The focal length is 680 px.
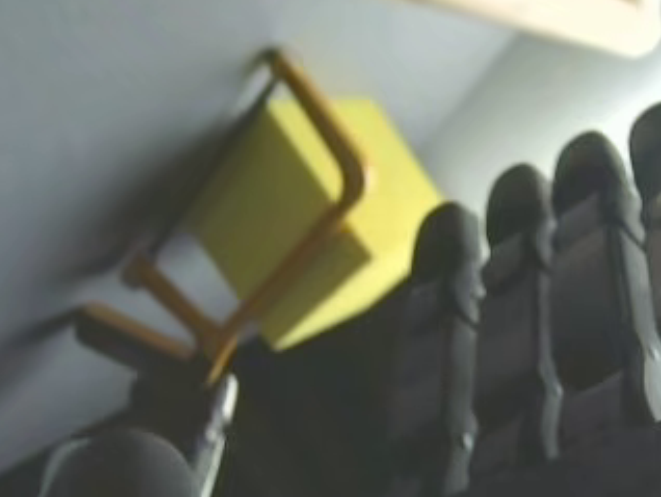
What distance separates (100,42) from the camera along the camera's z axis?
12.17 inches

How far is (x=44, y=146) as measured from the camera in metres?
0.348

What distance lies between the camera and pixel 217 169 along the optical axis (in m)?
0.478

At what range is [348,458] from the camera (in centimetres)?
108.3

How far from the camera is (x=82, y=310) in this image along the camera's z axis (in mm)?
550

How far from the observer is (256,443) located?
106.9cm

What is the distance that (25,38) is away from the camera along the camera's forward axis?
0.933 feet

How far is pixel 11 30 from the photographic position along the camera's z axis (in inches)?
10.92
